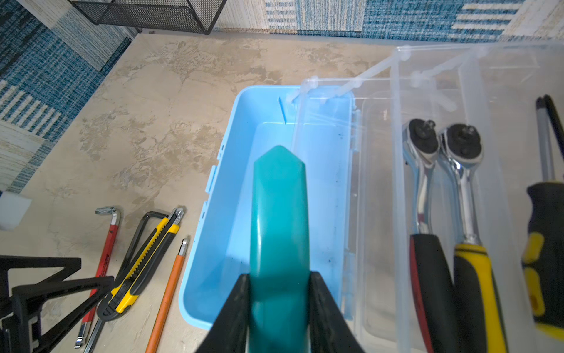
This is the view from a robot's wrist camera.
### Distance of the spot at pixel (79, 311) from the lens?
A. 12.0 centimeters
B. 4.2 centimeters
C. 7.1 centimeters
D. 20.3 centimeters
D

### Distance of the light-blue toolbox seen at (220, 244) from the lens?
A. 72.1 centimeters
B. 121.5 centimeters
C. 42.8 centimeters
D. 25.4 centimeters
D

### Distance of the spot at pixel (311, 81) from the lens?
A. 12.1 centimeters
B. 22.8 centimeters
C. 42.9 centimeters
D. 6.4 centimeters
B

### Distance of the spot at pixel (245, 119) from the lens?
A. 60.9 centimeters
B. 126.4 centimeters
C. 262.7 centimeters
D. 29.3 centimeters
D

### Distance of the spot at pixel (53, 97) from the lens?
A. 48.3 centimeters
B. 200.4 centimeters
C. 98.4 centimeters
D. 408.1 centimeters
A

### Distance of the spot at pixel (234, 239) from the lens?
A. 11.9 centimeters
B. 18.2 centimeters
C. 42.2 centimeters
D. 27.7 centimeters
D

